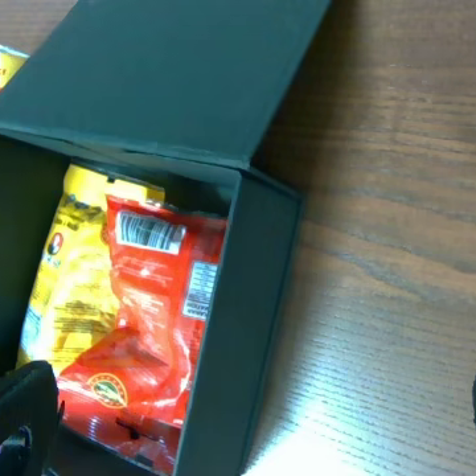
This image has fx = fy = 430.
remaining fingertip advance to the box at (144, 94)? approximately 0.173 m
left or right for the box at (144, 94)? left
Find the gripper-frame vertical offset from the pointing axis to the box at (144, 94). up: 0.044 m
